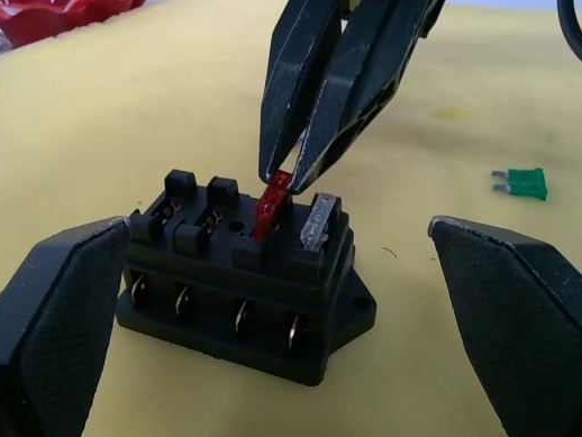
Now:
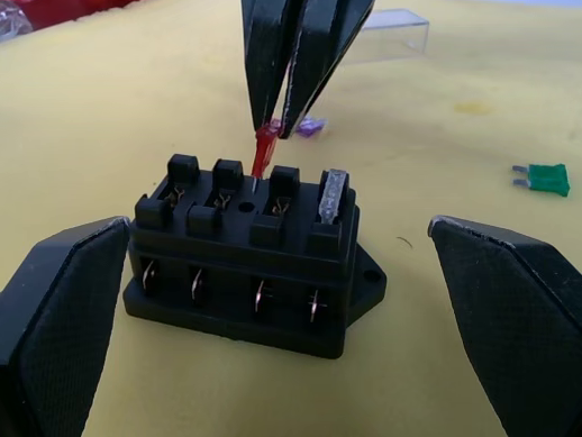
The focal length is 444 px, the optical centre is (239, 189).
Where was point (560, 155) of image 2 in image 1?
[536, 159]
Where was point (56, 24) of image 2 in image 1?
[36, 41]
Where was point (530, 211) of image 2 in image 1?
[511, 216]
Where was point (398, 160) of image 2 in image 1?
[380, 169]
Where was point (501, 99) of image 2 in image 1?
[479, 104]
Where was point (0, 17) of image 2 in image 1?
out of view
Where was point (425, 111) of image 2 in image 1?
[405, 119]
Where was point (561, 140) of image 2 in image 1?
[537, 144]
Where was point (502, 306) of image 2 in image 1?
on the gripper
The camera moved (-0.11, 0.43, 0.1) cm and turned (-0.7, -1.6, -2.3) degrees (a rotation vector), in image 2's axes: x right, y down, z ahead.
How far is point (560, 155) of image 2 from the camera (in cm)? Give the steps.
In image 1: (536, 159)
Lens distortion: small
Corrected for the turn = (536, 159) rotated by (0.7, 1.6, 2.3) degrees = (556, 165)
Disparity in y = 165 - 155 = 10 px
Pixels from centre = 165 - 189 = -24 px
Depth = (focal length * move down - pixels from centre * move ahead) / disparity = (444 * 0.43 - (-24) * 0.1) / 10 = (190.92 - (-2.4)) / 10 = 193.32 / 10 = 19.3 cm
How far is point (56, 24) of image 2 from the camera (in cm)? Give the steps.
In image 1: (36, 41)
Lens distortion: small
Corrected for the turn = (36, 41) rotated by (0.7, 1.6, 2.3) degrees = (56, 29)
Disparity in y = 29 - 24 = 5 px, too small to triangulate
Estimated depth ≈ 44.9 cm
